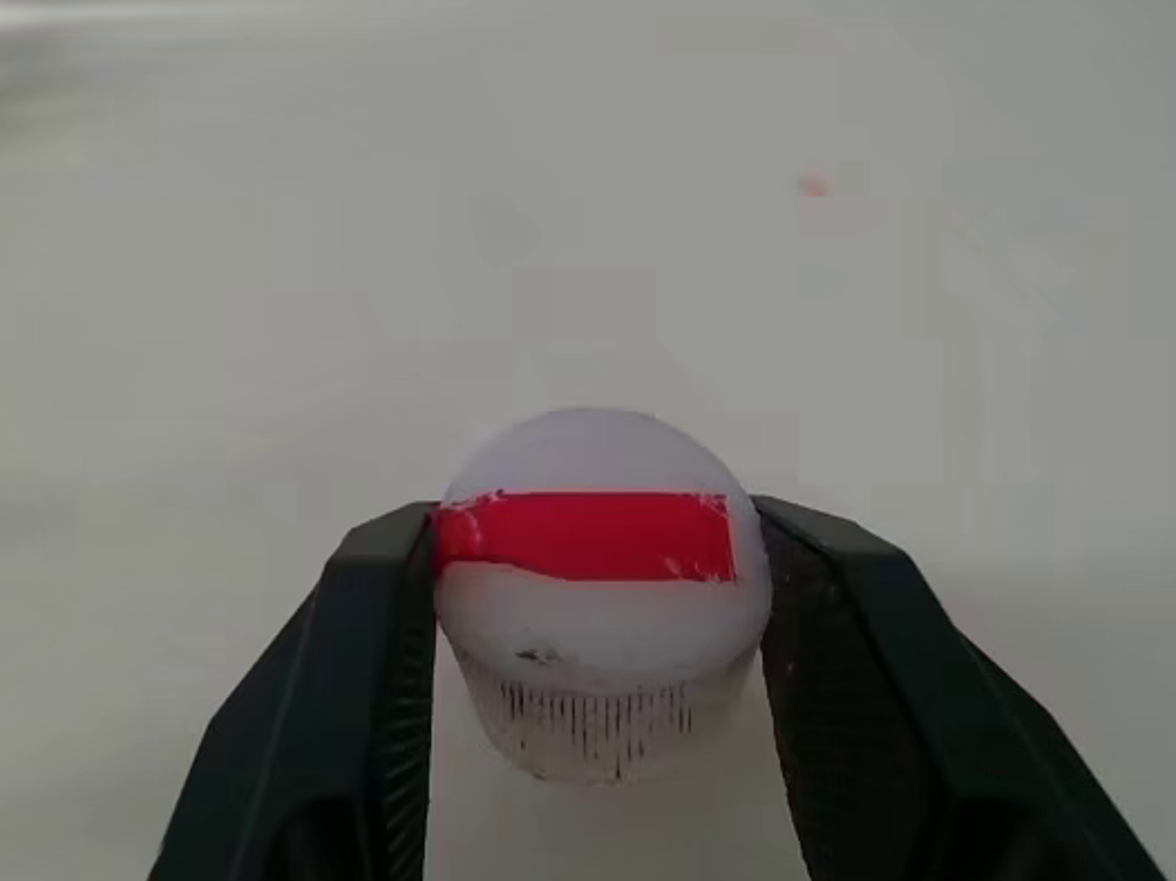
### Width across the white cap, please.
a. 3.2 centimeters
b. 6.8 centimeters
a. 3.2 centimeters

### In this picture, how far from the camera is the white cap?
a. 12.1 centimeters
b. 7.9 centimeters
b. 7.9 centimeters

